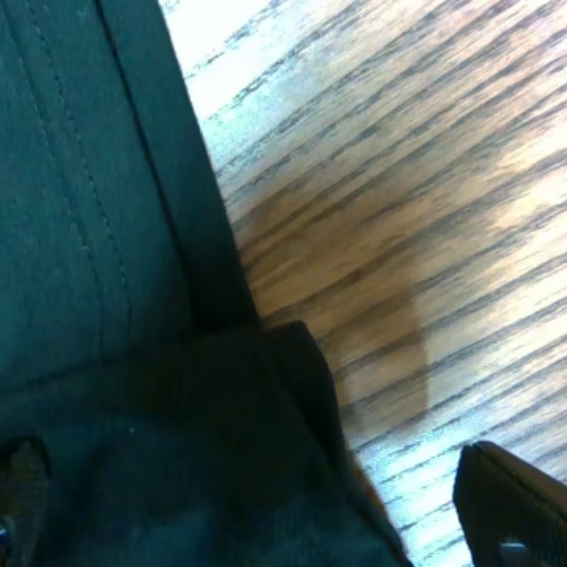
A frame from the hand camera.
the dark fabric @ column 188, row 433 left-right relation to gripper = left
measured depth of the dark fabric @ column 188, row 433 (cm) = 11
